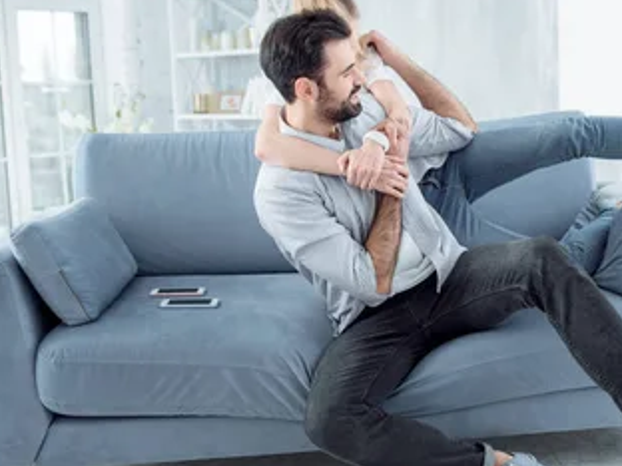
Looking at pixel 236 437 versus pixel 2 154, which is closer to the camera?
pixel 236 437

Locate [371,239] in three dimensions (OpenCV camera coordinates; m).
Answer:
(0.14, 0.02, 2.12)

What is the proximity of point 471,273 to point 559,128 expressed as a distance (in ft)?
1.58

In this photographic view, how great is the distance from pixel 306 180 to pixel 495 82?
2526 millimetres

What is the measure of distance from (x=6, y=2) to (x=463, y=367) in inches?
162

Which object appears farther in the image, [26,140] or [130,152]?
[26,140]

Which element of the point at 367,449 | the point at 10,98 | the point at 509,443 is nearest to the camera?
the point at 367,449

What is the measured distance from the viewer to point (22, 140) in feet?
17.9

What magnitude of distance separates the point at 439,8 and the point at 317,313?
8.82 ft

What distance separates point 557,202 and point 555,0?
1.71m

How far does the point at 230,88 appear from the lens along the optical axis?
576cm

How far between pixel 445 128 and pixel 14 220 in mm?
3786

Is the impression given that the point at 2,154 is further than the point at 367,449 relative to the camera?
Yes

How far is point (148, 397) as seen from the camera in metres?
2.21

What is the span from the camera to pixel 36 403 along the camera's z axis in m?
2.25

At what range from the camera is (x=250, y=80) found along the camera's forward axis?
5.44 meters

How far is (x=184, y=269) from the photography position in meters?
2.84

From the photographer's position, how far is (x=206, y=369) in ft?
7.18

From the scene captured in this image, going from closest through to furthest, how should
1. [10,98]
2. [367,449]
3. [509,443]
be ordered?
[367,449] < [509,443] < [10,98]

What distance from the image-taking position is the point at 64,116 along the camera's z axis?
5.60 m

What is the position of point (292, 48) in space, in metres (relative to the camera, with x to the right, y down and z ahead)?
(-0.04, -0.41, 2.10)

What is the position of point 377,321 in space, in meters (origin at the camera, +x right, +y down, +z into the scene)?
(0.15, 0.20, 2.15)

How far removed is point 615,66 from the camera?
12.9 feet
